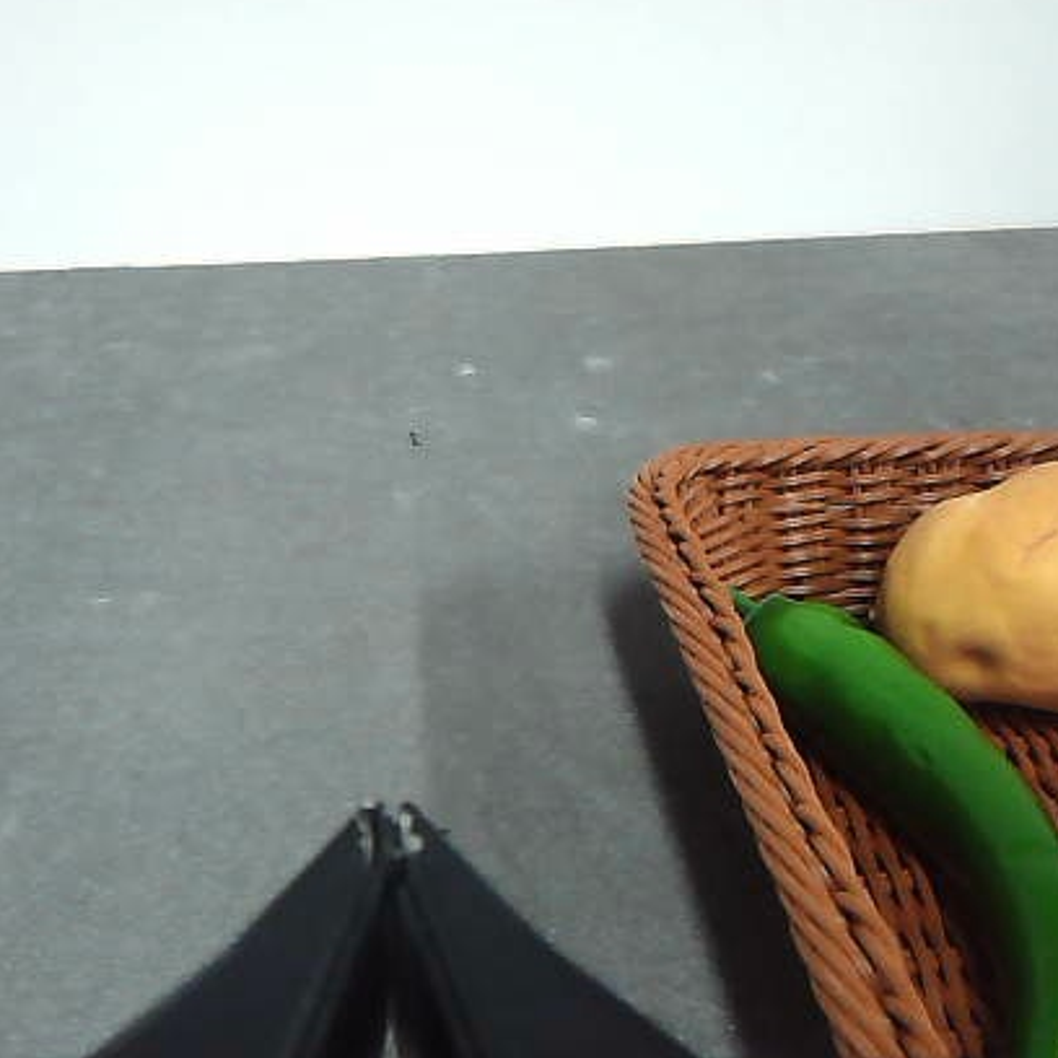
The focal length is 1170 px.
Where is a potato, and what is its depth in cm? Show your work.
Position in the image: (1046, 589)
Opposite edges: (1037, 468), (1037, 706)
Span in the image = 706 - 468 = 238 px
Actual span ≈ 6.2 cm
Distance from the camera = focal length * actual span / span in the image = 1170 * 6.2 / 238 = 30.5 cm
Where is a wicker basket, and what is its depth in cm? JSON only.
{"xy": [763, 514], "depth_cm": 35.2}
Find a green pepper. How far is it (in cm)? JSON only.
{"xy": [872, 714], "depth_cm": 28.1}
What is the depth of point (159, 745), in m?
0.340
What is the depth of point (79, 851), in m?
0.304
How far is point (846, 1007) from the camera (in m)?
0.185
